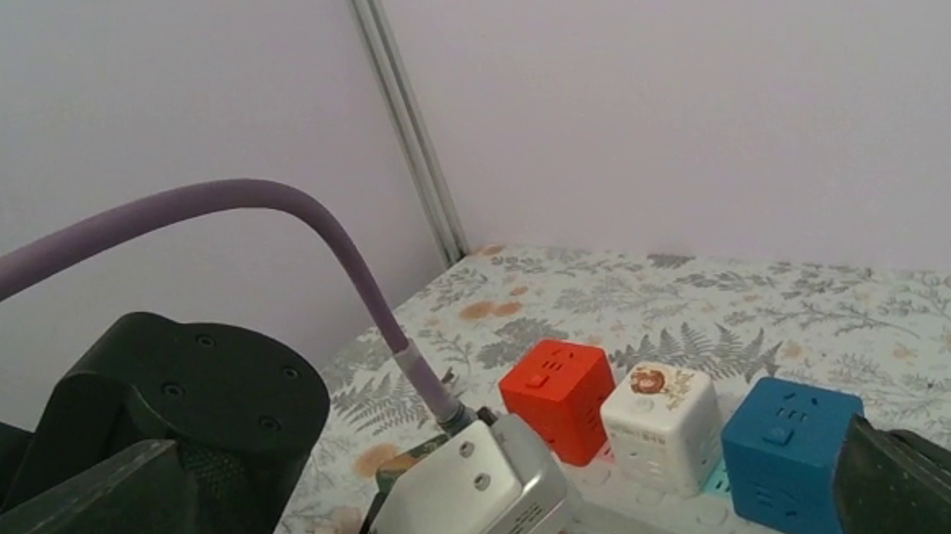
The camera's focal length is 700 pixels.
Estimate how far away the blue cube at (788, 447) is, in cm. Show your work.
Real size ≈ 7.9 cm
Edge pixels: (776, 528), (798, 384)
Apparent size = sqrt((798 - 776)^2 + (528 - 384)^2) = 146 px
Distance from the camera = focal length * real size / apparent size = 700 * 7.9 / 146 = 37.9 cm
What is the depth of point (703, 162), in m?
0.706
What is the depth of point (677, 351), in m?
0.619
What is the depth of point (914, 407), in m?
0.479
